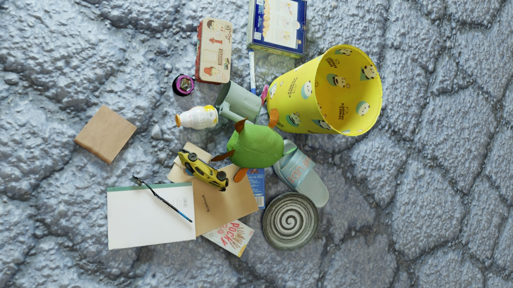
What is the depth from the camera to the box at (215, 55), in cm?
100.6
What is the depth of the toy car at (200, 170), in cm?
93.8
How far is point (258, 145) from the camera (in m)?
0.922
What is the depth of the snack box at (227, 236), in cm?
100.5
